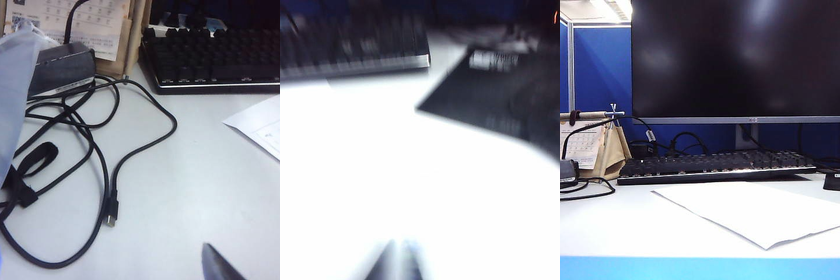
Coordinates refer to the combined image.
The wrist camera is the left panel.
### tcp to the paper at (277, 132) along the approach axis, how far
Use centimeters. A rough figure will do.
23 centimeters

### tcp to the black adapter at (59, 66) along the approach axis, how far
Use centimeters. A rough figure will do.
25 centimeters

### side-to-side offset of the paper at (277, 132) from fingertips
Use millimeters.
Right 197 millimeters

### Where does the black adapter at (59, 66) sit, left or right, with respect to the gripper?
Left

